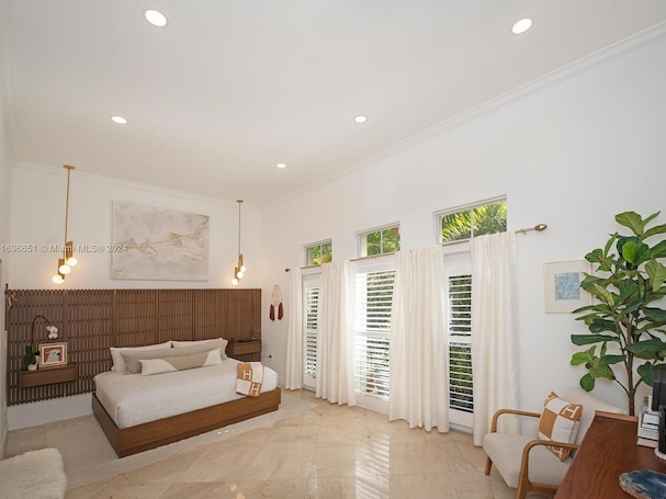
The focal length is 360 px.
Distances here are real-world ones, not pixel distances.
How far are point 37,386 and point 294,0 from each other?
5400 mm

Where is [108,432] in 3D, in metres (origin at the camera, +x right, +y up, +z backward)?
(-2.48, -2.02, -4.02)

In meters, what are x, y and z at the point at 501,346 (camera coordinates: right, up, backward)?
(1.59, -0.91, -3.38)

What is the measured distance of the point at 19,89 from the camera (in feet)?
10.6

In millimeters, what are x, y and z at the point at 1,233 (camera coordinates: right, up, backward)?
(-3447, 172, -3814)

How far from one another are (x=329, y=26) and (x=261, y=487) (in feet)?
11.8

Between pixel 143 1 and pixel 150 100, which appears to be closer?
pixel 143 1

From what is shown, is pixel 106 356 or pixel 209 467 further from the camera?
pixel 106 356

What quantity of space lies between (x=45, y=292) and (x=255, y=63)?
429 centimetres

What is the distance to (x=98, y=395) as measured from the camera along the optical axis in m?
4.68

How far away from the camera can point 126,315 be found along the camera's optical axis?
5491mm

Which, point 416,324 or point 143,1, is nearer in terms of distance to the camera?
point 143,1

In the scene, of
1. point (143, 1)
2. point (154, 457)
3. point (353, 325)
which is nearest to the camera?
point (143, 1)

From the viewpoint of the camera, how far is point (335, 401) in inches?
202

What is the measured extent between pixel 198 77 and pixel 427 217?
2.76 metres

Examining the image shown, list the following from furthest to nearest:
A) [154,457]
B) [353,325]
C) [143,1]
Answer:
[353,325], [154,457], [143,1]

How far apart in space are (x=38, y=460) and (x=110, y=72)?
10.5 ft

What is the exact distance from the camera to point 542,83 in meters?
3.27

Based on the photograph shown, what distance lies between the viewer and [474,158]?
3.83 meters

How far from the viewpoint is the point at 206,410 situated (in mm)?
4243

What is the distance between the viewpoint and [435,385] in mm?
3960

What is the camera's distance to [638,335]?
241 cm

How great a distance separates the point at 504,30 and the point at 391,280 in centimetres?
293
